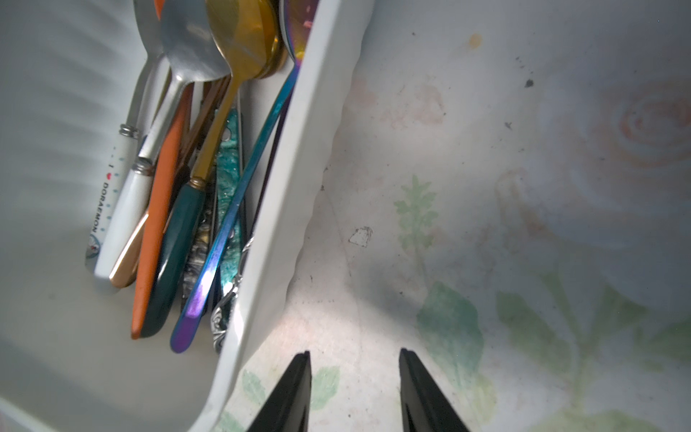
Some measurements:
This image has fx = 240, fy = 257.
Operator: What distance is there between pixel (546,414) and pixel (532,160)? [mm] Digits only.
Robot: 116
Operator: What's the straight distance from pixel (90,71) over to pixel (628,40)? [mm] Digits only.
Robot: 263
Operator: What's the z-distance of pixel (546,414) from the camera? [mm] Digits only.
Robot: 119
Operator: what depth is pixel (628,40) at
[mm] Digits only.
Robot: 108
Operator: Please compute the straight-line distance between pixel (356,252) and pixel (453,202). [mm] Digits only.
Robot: 56
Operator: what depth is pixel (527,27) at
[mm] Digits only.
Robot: 115
